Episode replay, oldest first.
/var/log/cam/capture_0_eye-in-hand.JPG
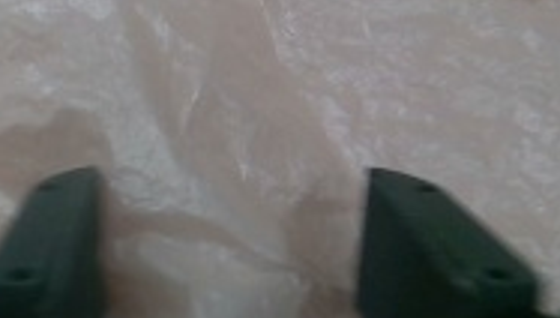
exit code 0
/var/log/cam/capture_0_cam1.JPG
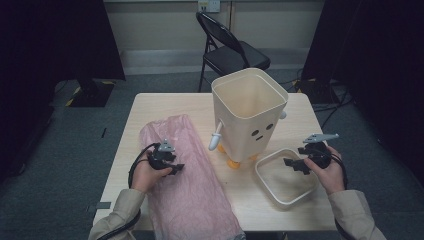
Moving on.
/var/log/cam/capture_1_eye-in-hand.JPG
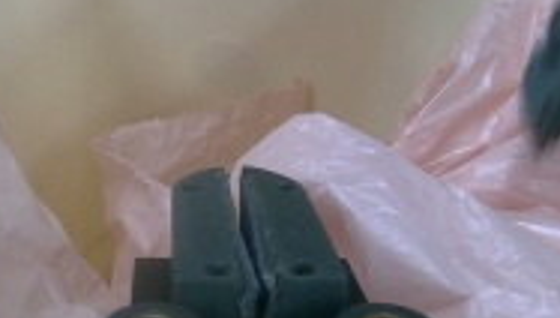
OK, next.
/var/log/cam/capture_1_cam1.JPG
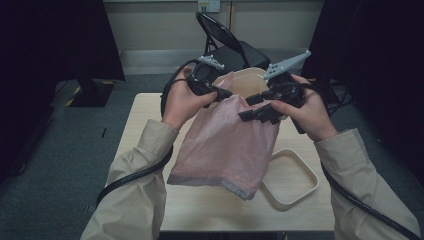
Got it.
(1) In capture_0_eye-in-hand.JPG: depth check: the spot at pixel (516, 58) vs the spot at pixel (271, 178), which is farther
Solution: The spot at pixel (516, 58).
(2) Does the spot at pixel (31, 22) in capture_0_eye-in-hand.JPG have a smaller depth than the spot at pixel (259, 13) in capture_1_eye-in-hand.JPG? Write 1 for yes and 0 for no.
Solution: 1
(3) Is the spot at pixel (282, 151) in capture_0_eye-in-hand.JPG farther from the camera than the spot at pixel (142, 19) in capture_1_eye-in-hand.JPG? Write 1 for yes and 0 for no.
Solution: 0
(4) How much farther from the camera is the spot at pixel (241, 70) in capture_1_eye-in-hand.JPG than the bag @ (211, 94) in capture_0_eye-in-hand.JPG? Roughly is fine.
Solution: 15 cm.
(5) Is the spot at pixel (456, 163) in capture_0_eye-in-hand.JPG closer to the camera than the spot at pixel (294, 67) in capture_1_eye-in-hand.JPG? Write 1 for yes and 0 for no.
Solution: 1
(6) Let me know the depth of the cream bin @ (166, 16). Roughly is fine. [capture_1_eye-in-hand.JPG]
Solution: Roughly 24 cm.
